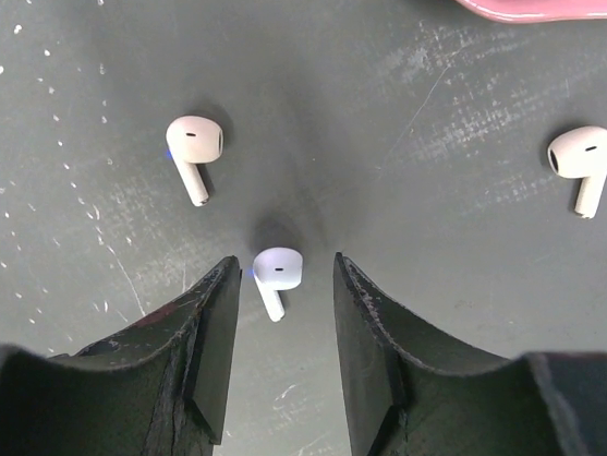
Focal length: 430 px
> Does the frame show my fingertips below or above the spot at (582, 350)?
above
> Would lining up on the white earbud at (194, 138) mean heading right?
nope
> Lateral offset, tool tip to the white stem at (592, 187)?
9.9cm to the right
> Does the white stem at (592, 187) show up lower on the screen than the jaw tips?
nope
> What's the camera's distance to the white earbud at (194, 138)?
13.4cm
